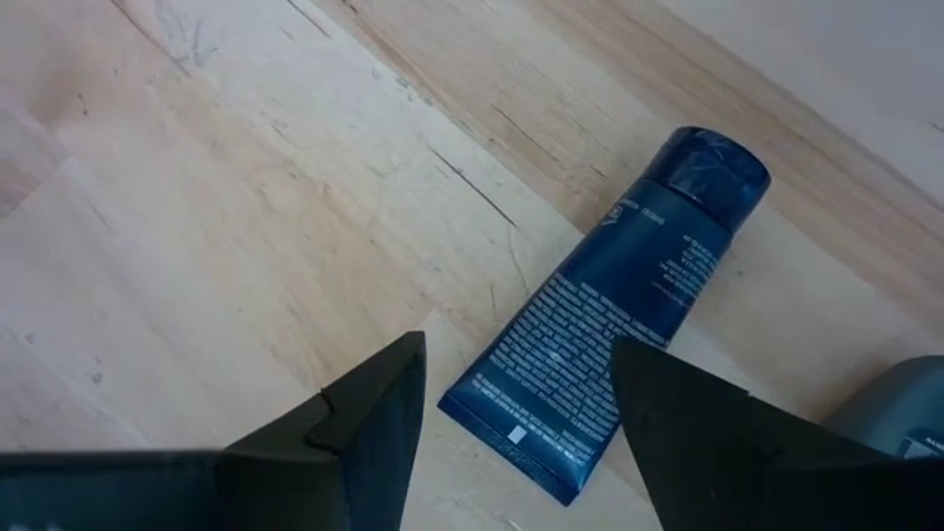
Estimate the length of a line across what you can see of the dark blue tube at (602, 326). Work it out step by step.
True size ≈ 11.0 cm
Endpoints: (502, 456), (742, 147)
Size in pixels = sqrt((742 - 502)^2 + (456 - 147)^2) = 391 px
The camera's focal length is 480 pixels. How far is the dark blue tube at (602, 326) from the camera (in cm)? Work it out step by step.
Distance = focal length * true size / size in pixels = 480 * 11.0 / 391 = 13.5 cm
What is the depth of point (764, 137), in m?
0.163
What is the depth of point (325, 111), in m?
0.175
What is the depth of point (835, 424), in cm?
13.9
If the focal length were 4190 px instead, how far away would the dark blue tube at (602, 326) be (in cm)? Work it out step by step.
Distance = focal length * true size / size in pixels = 4190 * 11.0 / 391 = 117.9 cm
